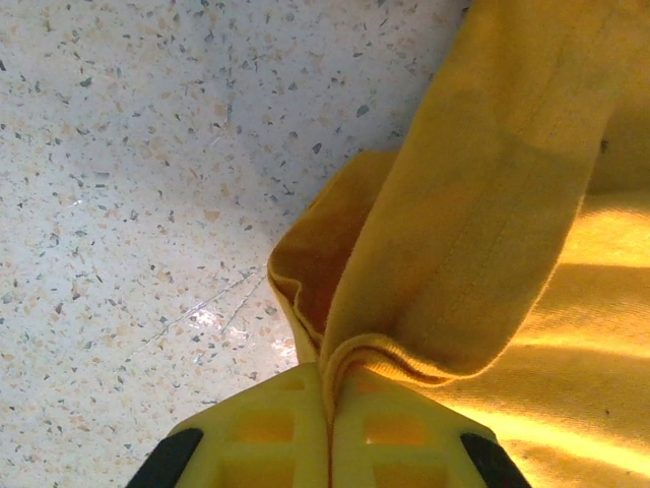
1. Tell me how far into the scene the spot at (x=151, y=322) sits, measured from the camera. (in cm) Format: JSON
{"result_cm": 14.7}
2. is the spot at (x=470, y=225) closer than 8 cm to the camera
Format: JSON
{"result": false}
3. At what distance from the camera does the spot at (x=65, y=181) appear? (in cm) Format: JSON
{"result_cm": 13.7}
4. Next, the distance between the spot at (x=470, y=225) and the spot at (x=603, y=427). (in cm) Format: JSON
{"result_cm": 8.6}
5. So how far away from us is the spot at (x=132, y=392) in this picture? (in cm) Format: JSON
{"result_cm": 15.3}
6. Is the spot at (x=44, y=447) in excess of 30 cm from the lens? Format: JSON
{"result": false}
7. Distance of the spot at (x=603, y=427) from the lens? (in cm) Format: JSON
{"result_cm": 13.2}
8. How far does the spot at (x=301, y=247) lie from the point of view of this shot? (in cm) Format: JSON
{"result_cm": 13.1}
